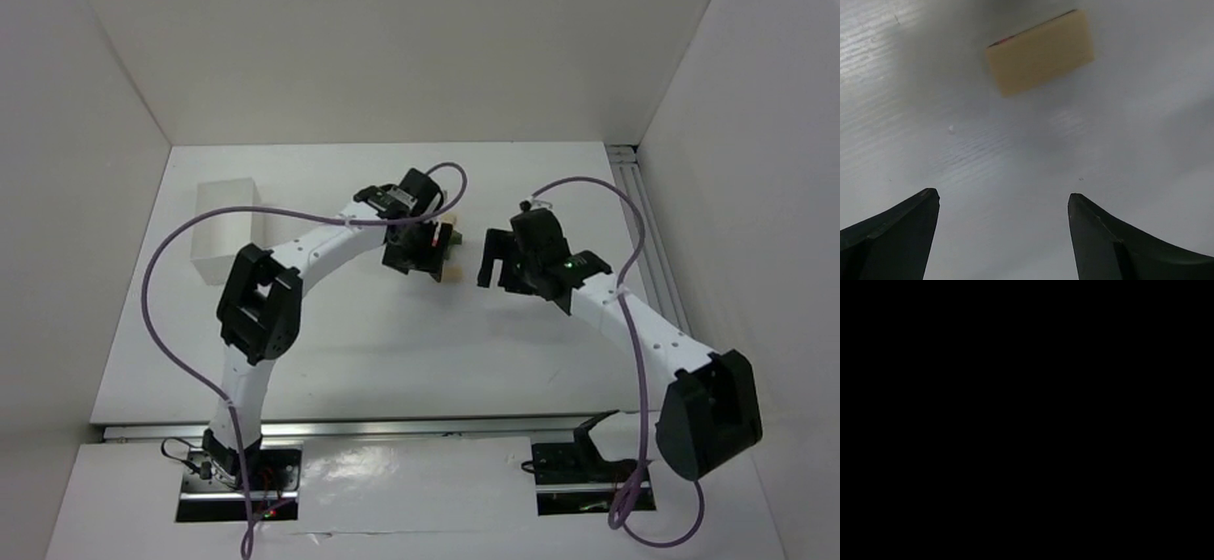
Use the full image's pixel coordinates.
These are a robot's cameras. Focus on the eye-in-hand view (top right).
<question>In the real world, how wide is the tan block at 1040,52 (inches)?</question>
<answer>around 1.3 inches</answer>
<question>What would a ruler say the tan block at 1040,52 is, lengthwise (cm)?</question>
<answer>around 6.1 centimetres</answer>
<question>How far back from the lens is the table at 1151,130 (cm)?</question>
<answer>around 23.3 centimetres</answer>
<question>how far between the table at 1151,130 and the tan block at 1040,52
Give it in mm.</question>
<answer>around 117 millimetres</answer>
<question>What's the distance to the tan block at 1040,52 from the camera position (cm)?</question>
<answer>around 17.3 centimetres</answer>
